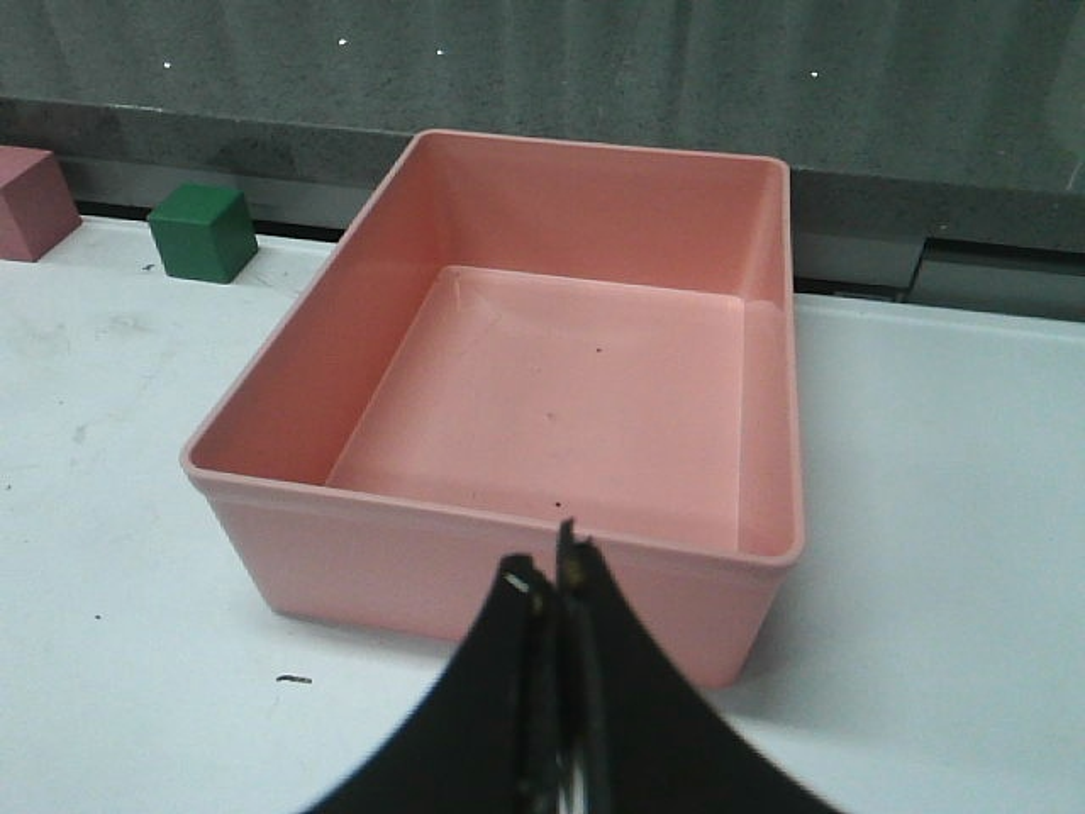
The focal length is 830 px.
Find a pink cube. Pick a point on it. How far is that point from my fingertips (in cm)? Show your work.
Where the fingertips would meet: pixel (558, 616), depth ≈ 11.7 cm
Pink cube: pixel (39, 216), depth ≈ 61.6 cm
Forward = object depth - fingertip depth = 61.6 - 11.7 = 49.9 cm
Right of the fingertips ≈ -36.6 cm
Down from the fingertips ≈ -15.7 cm
Straight-line distance = √(forward² + right² + down²) = √(49.9² + (-36.6)² + (-15.7)²) = 63.8 cm
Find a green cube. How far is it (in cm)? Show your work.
Pixel: (200, 228)
Edges: (188, 185), (220, 282)
Span in pixels = √((220 - 188)² + (282 - 185)²) = 102 px
True span ≈ 7.3 cm
Distance = focal length × true span / span in pixels = 830 × 7.3 / 102 = 59.4 cm
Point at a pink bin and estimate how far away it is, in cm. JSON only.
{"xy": [545, 334], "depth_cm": 54.4}
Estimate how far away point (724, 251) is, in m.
0.555
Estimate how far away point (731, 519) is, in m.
0.430
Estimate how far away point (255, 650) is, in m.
0.380
